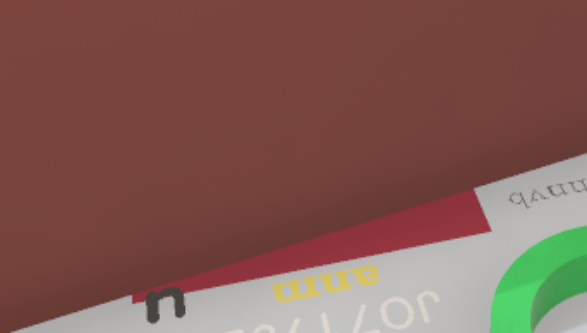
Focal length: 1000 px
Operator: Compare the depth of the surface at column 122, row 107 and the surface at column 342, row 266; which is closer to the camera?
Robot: surface at column 122, row 107
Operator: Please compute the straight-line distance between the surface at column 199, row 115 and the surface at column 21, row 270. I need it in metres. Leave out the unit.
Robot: 0.099
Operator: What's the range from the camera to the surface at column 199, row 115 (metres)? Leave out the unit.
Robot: 0.395
